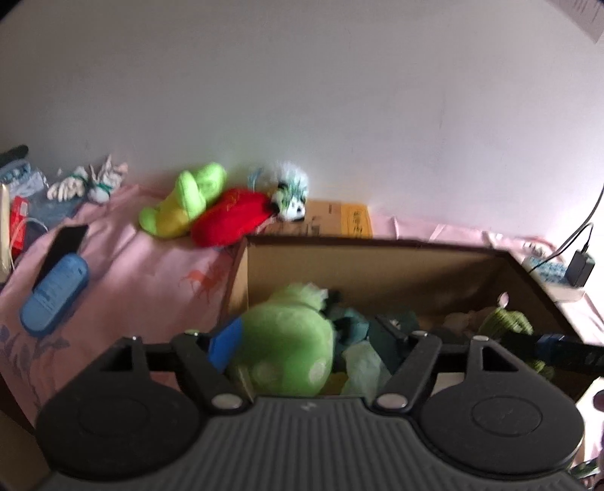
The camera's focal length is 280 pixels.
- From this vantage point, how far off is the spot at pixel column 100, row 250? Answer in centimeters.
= 37.7
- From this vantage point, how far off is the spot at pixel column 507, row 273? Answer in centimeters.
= 29.5
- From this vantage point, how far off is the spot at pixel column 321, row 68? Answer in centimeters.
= 43.0
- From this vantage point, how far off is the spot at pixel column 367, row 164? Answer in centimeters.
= 52.6
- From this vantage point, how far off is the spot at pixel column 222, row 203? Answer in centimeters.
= 45.7
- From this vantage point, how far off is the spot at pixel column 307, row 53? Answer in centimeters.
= 41.5
